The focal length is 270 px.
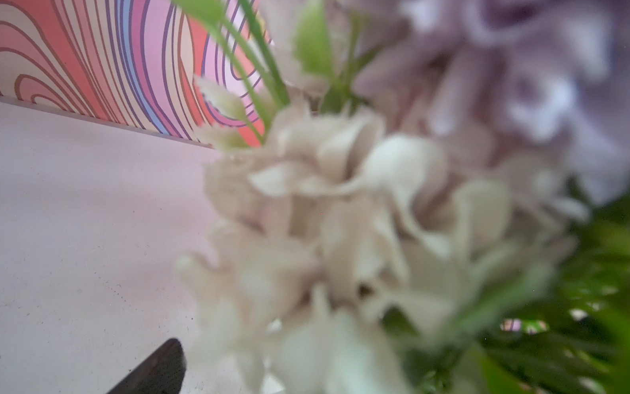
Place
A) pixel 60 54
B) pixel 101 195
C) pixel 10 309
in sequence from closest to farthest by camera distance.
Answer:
pixel 10 309, pixel 101 195, pixel 60 54

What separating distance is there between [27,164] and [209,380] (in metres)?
0.318

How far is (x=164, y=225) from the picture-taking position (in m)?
0.364

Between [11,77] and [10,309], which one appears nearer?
[10,309]

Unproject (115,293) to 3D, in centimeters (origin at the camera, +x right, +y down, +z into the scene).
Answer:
(-21.0, 9.5, 27.5)

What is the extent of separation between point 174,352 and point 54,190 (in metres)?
0.352

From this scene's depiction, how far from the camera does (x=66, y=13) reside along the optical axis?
1.155 ft

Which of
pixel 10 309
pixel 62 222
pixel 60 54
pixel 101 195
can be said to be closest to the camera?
pixel 10 309

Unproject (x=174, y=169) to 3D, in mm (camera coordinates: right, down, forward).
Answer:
(-238, -43, 446)

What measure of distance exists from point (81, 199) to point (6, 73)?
0.213 meters

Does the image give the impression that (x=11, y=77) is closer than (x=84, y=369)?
No

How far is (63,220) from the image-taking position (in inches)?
11.58

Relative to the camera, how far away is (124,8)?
377mm

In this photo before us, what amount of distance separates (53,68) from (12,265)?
0.932ft

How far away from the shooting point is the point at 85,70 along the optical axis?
1.311 ft

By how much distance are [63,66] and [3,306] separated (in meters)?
0.326

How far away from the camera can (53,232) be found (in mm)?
280

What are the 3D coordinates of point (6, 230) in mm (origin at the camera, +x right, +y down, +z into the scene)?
(-305, 32, 257)

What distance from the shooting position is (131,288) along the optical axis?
28.8 cm

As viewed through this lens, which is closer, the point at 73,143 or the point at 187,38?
the point at 73,143

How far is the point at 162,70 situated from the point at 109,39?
0.250ft

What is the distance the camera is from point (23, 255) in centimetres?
25.2

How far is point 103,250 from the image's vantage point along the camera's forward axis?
11.68 inches
